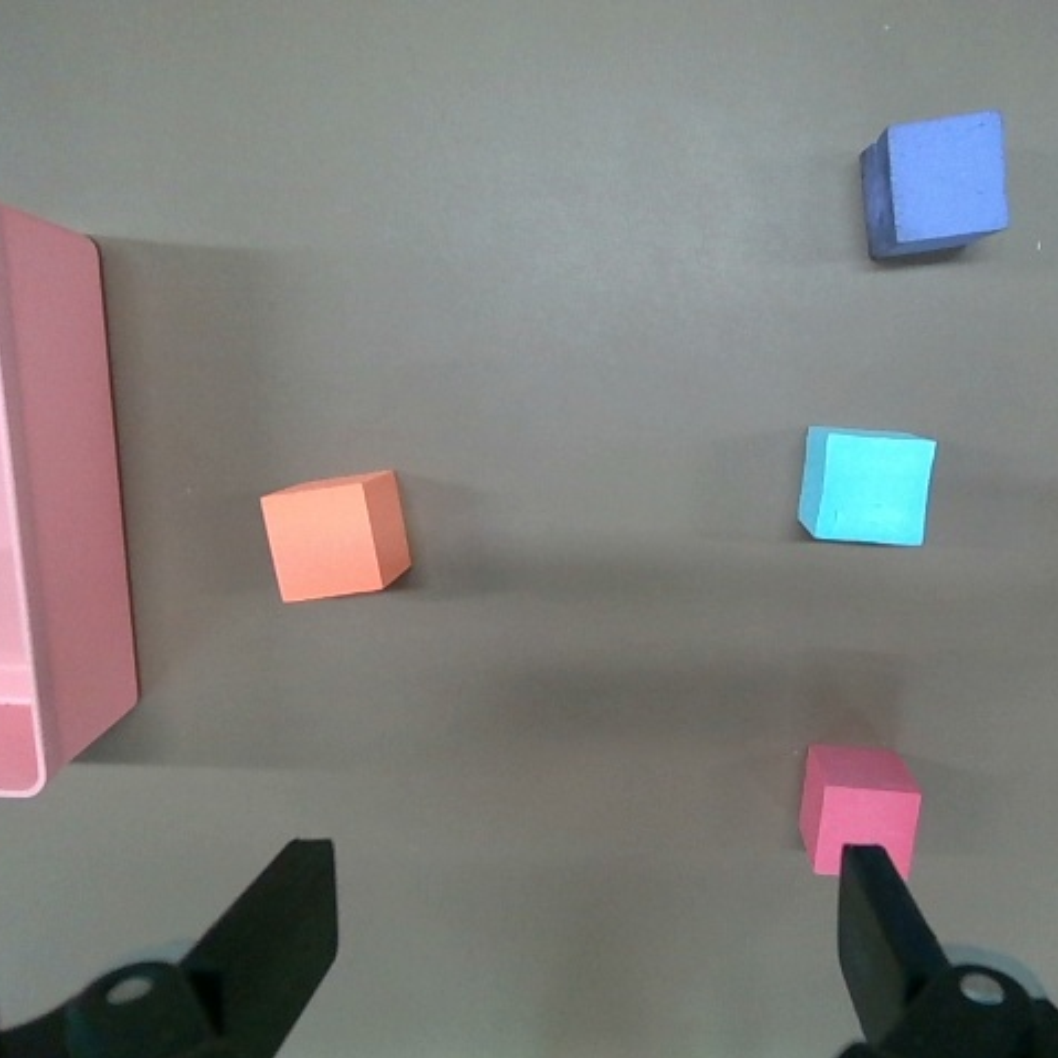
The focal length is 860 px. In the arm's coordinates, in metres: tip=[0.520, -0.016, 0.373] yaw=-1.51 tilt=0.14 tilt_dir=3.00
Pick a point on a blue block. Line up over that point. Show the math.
Blue block: pixel (935, 175)
Going straight down, the gripper lands at: (645, 505)
Offset right in the picture ≈ 0.154 m
Offset up in the picture ≈ 0.180 m
Picture right, in the arm's axes = (cos(yaw), sin(yaw)) = (cos(-1.51), sin(-1.51)) = (0.061, -0.998)
Picture up, in the arm's axes = (-sin(yaw), cos(yaw)) = (0.998, 0.061)
Move = offset right * picture right + offset up * picture up = 0.154 * (0.061, -0.998) + 0.180 * (0.998, 0.061) = (0.189, -0.143) m
Goal = tip + move = (0.520, -0.016) + (0.189, -0.143) = (0.709, -0.159) m
Length of the move = sqrt(0.189^2 + (-0.143)^2) = 0.237 m
Lined up before moving (within 0.02 m)? 0.237 >= 0.02, so no
